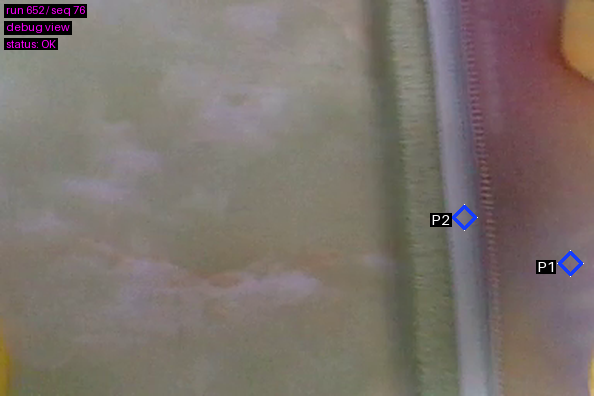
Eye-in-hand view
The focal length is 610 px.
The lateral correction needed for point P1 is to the right.
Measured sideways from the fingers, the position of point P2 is 31mm to the right.
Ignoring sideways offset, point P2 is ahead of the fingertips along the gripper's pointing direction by 23mm.
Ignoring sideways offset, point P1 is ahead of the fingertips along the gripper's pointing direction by 21mm.
